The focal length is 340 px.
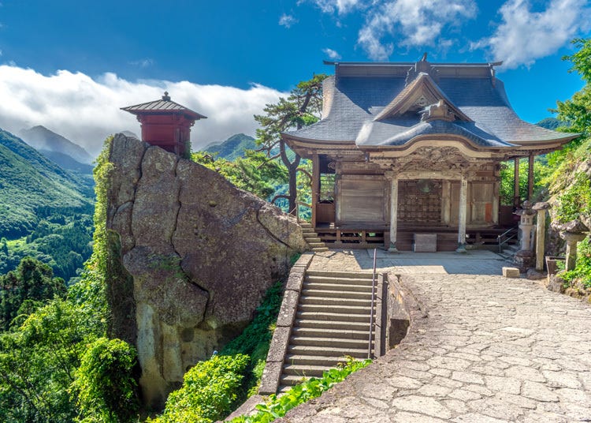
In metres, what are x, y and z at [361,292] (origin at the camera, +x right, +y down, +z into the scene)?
(1.90, 2.34, 9.94)

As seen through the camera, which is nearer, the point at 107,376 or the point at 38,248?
the point at 107,376

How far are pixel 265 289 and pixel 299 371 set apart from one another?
4.35m

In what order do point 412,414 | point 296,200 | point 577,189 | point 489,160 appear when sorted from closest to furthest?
point 412,414
point 577,189
point 489,160
point 296,200

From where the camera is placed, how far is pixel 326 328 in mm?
9008

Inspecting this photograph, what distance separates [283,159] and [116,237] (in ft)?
39.1

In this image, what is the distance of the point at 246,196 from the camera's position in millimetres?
13727

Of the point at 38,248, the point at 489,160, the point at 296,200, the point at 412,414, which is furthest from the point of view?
the point at 38,248

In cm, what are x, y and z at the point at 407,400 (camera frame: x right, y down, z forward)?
(119, 201, 366)

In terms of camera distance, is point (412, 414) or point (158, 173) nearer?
point (412, 414)

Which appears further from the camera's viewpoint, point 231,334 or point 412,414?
point 231,334

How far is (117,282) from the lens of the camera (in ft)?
45.2

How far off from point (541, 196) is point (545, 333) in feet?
36.6

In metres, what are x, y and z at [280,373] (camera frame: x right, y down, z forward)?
(-0.35, 3.64, 7.72)

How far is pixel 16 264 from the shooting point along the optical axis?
6956 centimetres

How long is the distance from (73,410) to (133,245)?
29.0 feet

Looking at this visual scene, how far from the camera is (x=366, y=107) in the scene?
56.9 ft

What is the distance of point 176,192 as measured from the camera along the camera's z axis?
13.8 meters

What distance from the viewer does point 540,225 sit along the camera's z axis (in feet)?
33.4

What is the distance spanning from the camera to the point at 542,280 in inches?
375

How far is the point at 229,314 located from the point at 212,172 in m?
5.61

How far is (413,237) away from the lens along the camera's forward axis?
14484mm

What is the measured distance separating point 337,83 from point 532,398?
56.9 feet
